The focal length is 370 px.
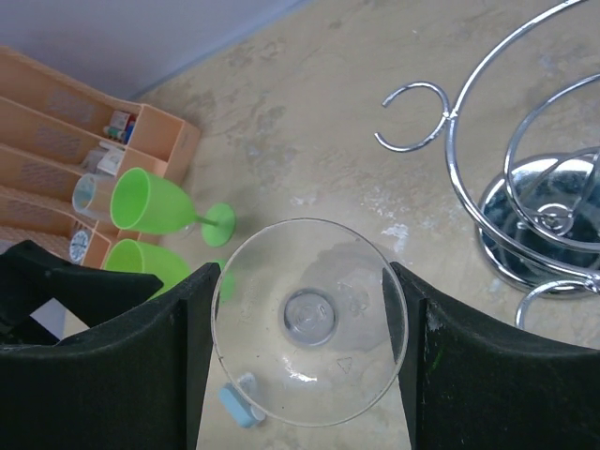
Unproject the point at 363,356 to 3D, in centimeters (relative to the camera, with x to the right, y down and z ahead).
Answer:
(1.9, 4.3, 12.5)

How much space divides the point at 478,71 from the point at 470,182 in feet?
0.782

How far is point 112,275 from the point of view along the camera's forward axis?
28.7 centimetres

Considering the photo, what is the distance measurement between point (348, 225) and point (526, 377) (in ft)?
1.461

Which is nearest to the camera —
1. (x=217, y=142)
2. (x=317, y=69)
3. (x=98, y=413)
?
(x=98, y=413)

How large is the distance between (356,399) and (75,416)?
82 millimetres

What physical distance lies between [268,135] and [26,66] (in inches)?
20.02

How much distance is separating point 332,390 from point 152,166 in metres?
0.660

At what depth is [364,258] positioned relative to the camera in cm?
13.1

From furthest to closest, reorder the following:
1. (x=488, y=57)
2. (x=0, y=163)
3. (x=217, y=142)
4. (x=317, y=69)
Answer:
1. (x=0, y=163)
2. (x=217, y=142)
3. (x=317, y=69)
4. (x=488, y=57)

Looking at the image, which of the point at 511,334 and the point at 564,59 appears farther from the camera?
the point at 564,59

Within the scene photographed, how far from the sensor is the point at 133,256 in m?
0.485

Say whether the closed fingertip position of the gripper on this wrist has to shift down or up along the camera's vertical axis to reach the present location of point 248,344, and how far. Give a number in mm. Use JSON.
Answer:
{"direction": "down", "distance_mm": 25}

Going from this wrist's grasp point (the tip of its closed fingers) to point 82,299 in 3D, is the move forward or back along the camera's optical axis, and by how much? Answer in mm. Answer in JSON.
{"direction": "forward", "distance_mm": 139}

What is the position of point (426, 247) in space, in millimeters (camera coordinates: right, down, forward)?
(142, 20, 435)

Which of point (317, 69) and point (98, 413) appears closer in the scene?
point (98, 413)

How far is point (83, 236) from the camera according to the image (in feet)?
2.260

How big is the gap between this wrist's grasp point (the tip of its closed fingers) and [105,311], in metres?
0.219

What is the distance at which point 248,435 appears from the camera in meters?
0.509

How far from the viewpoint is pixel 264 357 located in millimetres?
130

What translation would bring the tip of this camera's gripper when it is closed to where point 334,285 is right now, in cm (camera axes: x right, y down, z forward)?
(1.1, 0.5, -1.4)

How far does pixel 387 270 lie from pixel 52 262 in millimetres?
280

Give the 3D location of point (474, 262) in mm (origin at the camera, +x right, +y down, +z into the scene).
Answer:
(186, 36, 404)

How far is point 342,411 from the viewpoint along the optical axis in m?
0.114

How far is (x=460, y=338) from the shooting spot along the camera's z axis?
0.074 metres

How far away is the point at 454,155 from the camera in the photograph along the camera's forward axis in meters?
0.203

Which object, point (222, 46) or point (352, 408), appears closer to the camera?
point (352, 408)
